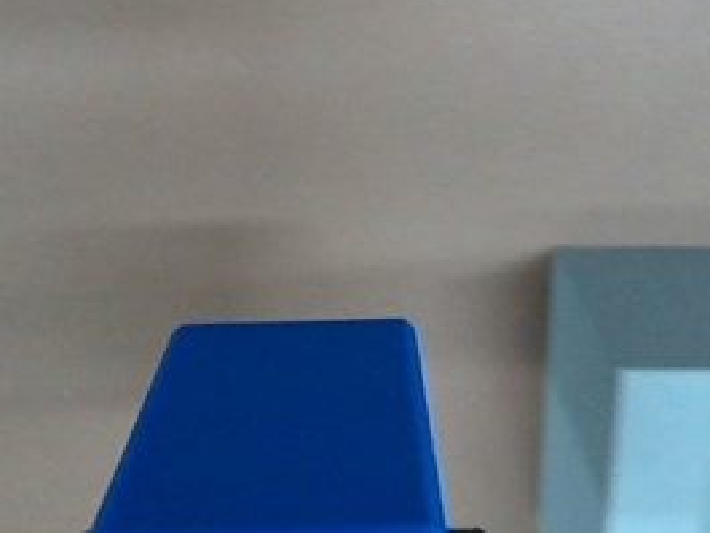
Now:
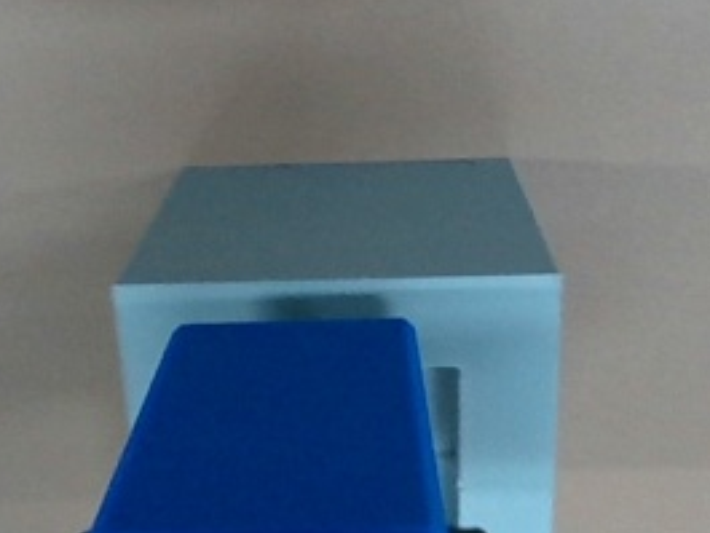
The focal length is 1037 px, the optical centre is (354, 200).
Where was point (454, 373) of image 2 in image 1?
out of view
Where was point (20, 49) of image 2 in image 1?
[409, 129]
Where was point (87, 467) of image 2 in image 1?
out of view
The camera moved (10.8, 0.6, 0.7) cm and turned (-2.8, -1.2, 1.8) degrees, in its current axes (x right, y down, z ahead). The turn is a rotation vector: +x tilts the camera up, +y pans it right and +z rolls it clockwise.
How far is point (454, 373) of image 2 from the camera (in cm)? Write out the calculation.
Same point in image 1: out of view, so can't triangulate
Depth ≈ 21.7 cm
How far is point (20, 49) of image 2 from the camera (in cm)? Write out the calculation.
Same point in image 1: (409, 129)
Lens distortion: small
Without the rotation = (409, 129) rotated by (2.8, 1.2, -1.8) degrees = (428, 76)
Parallax in x = 428 - 20 = 408 px
Pixels from centre = 428 - 354 = 74 px
Depth = (focal length × move right - pixels from centre × move ahead) / parallax = (1037 × 10.8 - 74 × 0.7) / 408 = (11199.6 - 51.8) / 408 = 11147.8 / 408 = 27.3 cm
